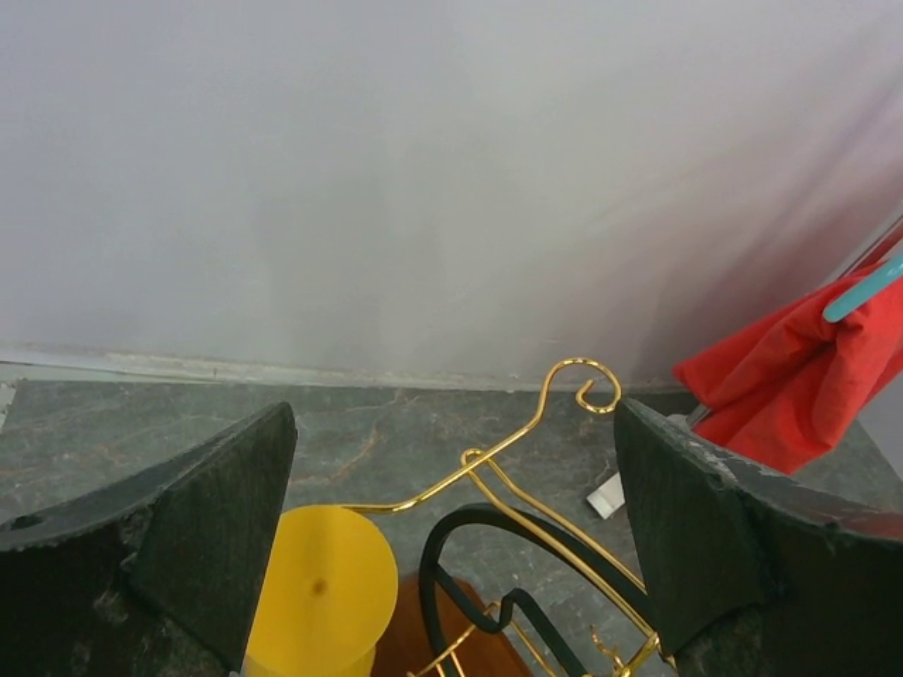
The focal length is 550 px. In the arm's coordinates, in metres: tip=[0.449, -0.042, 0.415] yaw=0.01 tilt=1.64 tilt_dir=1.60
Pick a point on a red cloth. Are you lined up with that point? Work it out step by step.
Red cloth: pixel (785, 384)
Going straight down, the gripper lands at: (373, 595)
Error right in the picture: about 0.320 m
Error up in the picture: about 0.191 m
Picture right, in the arm's axes = (cos(yaw), sin(yaw)) = (cos(0.01), sin(0.01)) = (1.000, 0.010)
Picture up, in the arm's axes = (-sin(yaw), cos(yaw)) = (-0.010, 1.000)
Move = error right * picture right + error up * picture up = 0.320 * (1.000, 0.010) + 0.191 * (-0.010, 1.000) = (0.318, 0.194) m
Goal = tip + move = (0.449, -0.042) + (0.318, 0.194) = (0.767, 0.152) m
Length of the move = sqrt(0.318^2 + 0.194^2) = 0.373 m
Lined up (within 0.02 m)? 0.373 >= 0.02, so no
